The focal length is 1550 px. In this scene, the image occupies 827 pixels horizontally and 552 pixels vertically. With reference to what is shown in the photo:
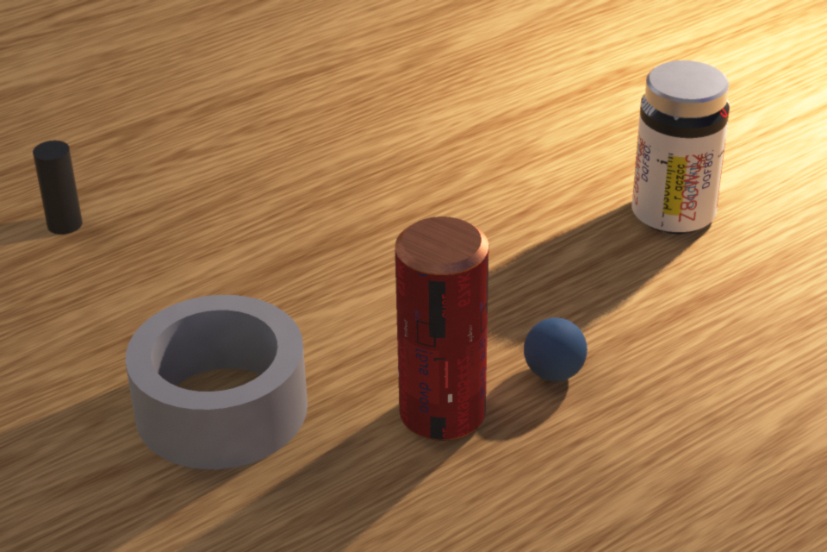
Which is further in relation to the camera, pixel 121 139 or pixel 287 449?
pixel 121 139

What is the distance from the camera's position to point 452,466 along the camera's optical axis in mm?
923

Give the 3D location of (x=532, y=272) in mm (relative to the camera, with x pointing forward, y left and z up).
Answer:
(1071, -82, 2)

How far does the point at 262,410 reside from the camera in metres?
0.91

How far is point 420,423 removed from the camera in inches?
36.66

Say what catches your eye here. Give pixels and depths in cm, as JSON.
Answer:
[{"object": "can", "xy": [442, 327], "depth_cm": 88.1}, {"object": "cylinder", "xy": [58, 187], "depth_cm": 109.0}]

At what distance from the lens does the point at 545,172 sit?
1169 millimetres

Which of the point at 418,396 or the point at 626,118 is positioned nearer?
the point at 418,396

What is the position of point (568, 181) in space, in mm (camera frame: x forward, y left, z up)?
(1159, -115, 70)

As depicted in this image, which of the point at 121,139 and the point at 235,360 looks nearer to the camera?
the point at 235,360

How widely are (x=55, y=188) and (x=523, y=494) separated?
412 mm

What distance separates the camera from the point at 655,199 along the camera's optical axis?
108.6 centimetres

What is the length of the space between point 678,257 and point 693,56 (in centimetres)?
28.4

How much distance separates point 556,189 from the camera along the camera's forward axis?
1.15 metres

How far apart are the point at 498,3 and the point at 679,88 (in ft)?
1.22

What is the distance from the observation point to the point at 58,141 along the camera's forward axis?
3.590ft

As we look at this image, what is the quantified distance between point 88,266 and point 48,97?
9.47 inches

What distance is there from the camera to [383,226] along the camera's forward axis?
1.12m
